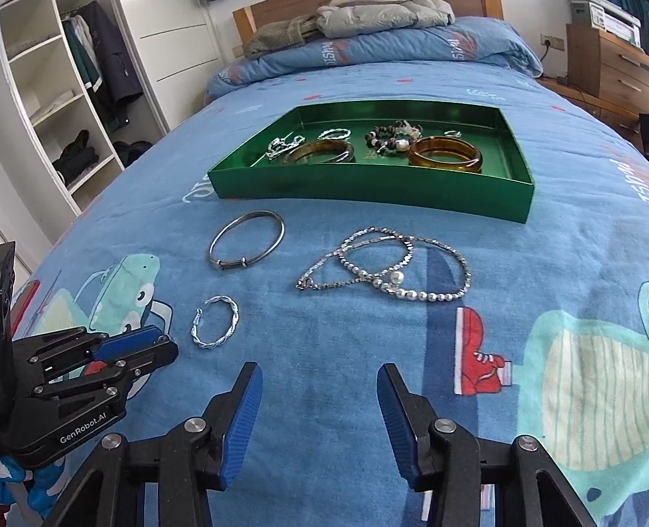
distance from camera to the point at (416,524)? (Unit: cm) Approximately 8.3 cm.
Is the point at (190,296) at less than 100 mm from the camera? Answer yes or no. No.
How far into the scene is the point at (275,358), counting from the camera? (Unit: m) Approximately 0.159 m.
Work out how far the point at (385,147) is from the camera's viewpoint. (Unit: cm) Approximately 29.5 cm.
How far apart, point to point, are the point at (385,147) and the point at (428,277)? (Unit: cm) Approximately 18.4 cm.
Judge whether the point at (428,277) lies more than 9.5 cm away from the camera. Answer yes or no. Yes.
